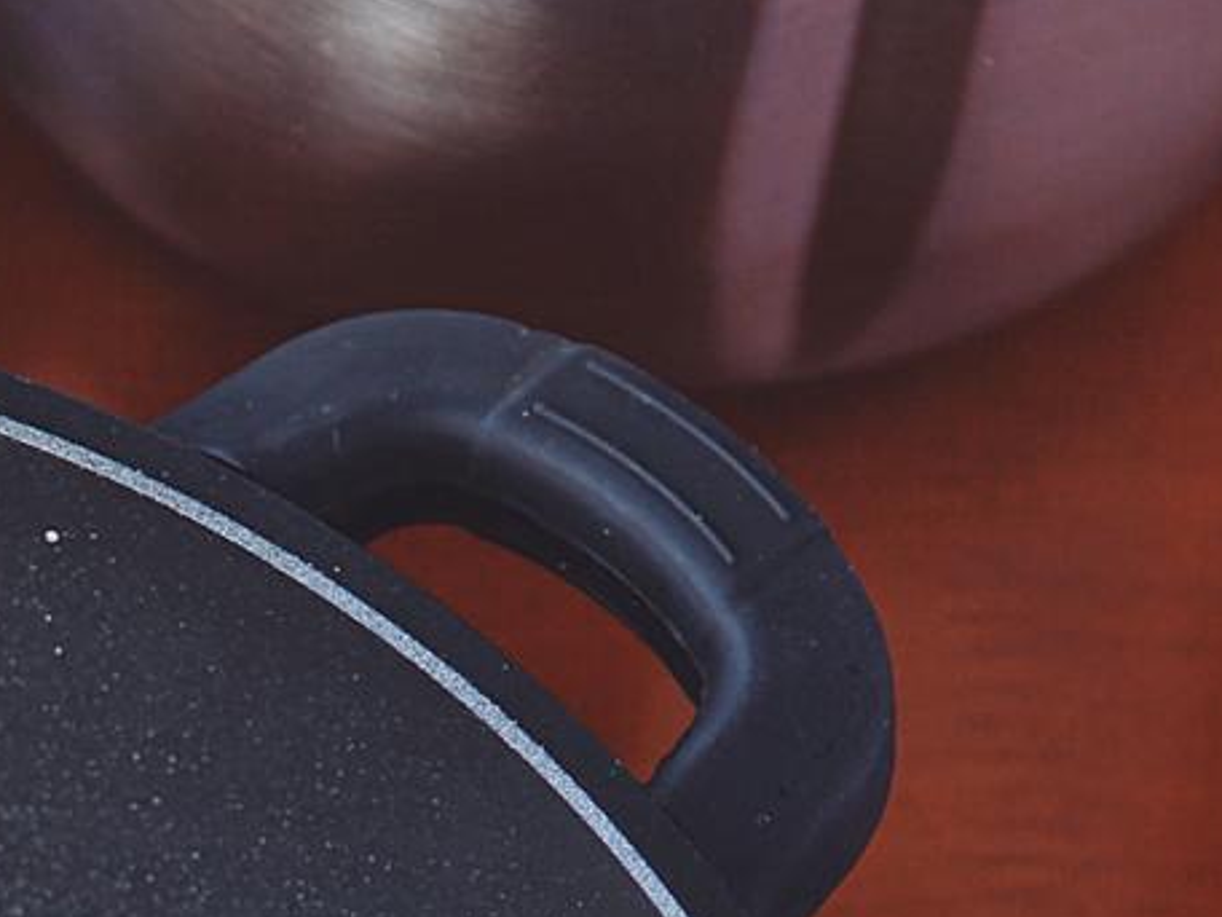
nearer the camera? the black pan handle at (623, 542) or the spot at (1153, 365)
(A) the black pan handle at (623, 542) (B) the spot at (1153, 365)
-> (A)
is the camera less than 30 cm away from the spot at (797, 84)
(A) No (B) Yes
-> (A)
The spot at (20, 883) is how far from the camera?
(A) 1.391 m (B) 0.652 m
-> (B)
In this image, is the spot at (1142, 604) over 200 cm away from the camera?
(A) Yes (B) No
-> (B)
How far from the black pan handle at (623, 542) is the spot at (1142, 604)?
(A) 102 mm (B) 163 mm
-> (A)
